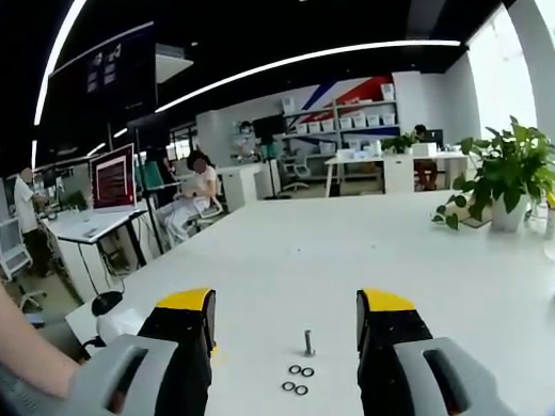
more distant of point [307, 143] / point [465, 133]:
Point [307, 143]
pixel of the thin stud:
[308, 346]
